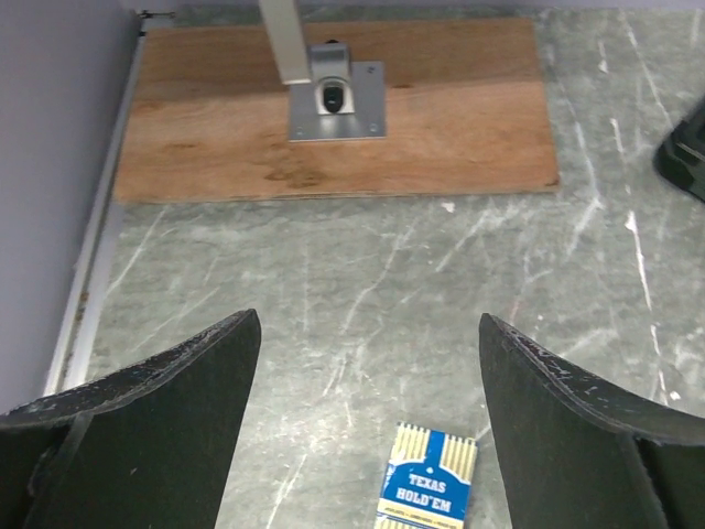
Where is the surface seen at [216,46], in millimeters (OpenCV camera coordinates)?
(-152, -245, 546)

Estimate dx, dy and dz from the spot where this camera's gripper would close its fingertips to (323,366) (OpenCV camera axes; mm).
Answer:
(-29, 71, 269)

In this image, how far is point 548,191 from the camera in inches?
17.94

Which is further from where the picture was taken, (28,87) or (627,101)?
(627,101)

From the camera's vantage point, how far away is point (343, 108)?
0.48m

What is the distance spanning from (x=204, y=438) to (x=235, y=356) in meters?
0.03

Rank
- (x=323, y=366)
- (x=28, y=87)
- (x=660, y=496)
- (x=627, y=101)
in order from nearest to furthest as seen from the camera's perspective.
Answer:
(x=660, y=496) < (x=323, y=366) < (x=28, y=87) < (x=627, y=101)

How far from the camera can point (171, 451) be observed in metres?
0.09

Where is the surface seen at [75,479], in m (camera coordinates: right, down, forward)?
(-0.037, 0.029, 0.065)

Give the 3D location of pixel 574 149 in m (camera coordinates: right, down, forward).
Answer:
(0.230, -0.119, 0.476)

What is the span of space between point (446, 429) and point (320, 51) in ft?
1.16

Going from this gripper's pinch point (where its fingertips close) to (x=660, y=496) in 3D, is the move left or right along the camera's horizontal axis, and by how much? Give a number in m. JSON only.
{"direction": "right", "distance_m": 0.031}

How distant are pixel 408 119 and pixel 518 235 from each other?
0.16m

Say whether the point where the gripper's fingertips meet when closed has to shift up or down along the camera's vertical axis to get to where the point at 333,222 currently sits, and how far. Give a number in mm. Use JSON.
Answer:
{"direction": "up", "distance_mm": 60}

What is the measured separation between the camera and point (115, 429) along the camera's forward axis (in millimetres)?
74

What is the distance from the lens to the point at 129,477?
0.258 feet

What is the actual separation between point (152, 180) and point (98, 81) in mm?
154

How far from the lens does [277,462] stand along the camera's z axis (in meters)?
0.39

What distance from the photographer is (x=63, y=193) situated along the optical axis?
49.0 centimetres

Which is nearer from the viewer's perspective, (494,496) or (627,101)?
(494,496)

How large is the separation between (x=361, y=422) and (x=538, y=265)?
21.5cm

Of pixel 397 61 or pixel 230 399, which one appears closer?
pixel 230 399

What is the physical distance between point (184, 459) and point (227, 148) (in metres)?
0.43

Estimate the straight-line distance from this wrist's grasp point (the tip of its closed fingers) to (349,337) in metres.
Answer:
0.28

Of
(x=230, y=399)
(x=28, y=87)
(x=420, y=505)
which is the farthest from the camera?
(x=28, y=87)

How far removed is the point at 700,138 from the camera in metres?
0.42

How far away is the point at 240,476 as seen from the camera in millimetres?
391
